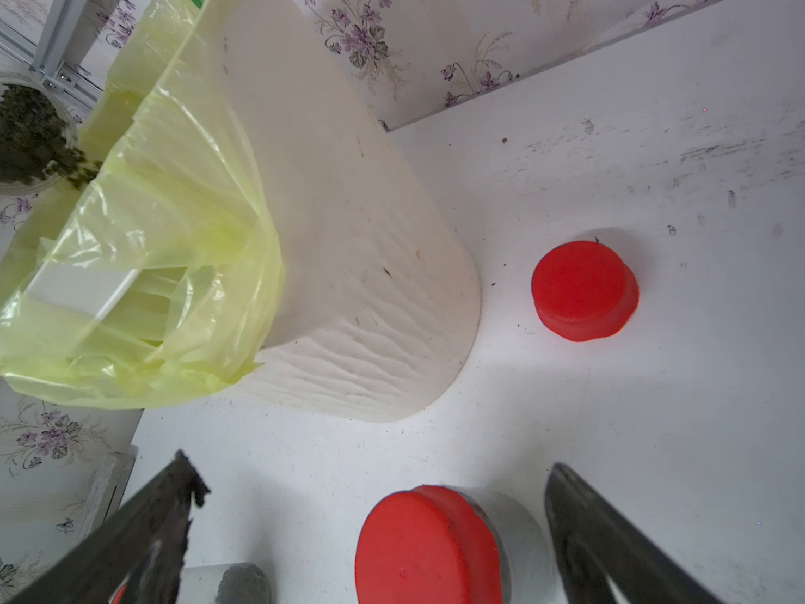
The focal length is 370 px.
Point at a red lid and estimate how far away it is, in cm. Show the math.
Location: (428, 550)
Edge pixels: (357, 544), (496, 544)
Apparent span = 496 − 357 = 139 px
Real span ≈ 7.0 cm
Depth = focal length × real span / apparent span = 370 × 7.0 / 139 = 18.6 cm
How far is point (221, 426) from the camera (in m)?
0.535
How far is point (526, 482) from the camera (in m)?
0.273
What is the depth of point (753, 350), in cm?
22.6
